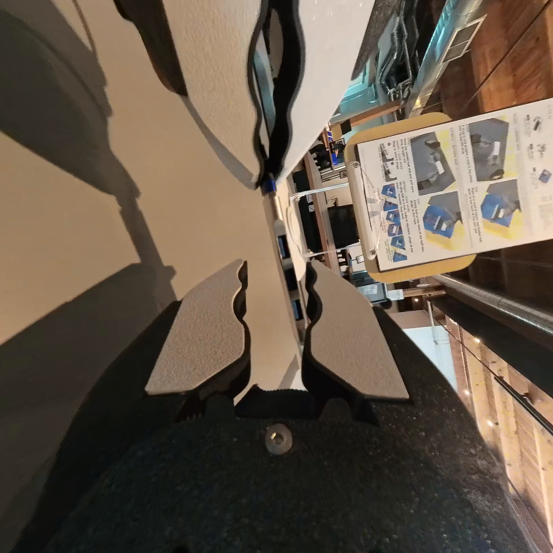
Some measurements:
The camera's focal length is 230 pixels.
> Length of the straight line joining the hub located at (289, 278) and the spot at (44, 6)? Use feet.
0.6
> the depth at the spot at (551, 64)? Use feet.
7.7
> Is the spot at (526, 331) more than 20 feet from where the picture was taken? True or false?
false
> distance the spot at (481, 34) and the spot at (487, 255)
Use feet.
11.3
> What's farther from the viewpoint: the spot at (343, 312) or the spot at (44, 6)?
spot at (44, 6)
